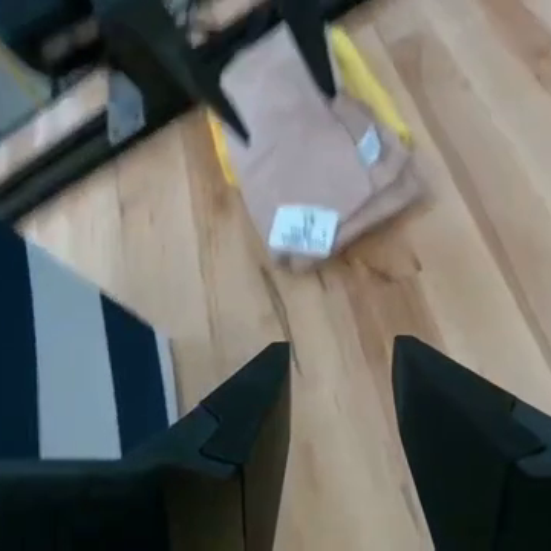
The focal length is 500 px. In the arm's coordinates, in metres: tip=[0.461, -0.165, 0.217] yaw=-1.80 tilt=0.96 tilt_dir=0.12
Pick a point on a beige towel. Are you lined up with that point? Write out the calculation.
Beige towel: at (323, 159)
Going straight down, the gripper lands at: (486, 486)
Error right in the picture ~ -0.074 m
Error up in the picture ~ 0.239 m
Picture right, in the arm's axes = (cos(yaw), sin(yaw)) = (cos(-1.80), sin(-1.80)) = (-0.227, -0.974)
Picture up, in the arm's axes = (-sin(yaw), cos(yaw)) = (0.974, -0.227)
Move = error right * picture right + error up * picture up = -0.074 * (-0.227, -0.974) + 0.239 * (0.974, -0.227) = (0.250, 0.018) m
Target = tip + move = (0.461, -0.165) + (0.250, 0.018) = (0.711, -0.147) m
Distance to move = sqrt(0.250**2 + 0.018**2) = 0.251 m
Lined up (within 0.02 m)? 0.251 >= 0.02, so no
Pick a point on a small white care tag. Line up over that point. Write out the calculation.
Small white care tag: at (303, 227)
Going straight down, the gripper lands at: (486, 486)
Error right in the picture ~ -0.094 m
Error up in the picture ~ 0.184 m
Picture right, in the arm's axes = (cos(yaw), sin(yaw)) = (cos(-1.80), sin(-1.80)) = (-0.227, -0.974)
Picture up, in the arm's axes = (-sin(yaw), cos(yaw)) = (0.974, -0.227)
Move = error right * picture right + error up * picture up = -0.094 * (-0.227, -0.974) + 0.184 * (0.974, -0.227) = (0.201, 0.050) m
Target = tip + move = (0.461, -0.165) + (0.201, 0.050) = (0.662, -0.115) m
Distance to move = sqrt(0.201**2 + 0.050**2) = 0.207 m
Lined up already (within 0.02 m)? 0.207 >= 0.02, so no
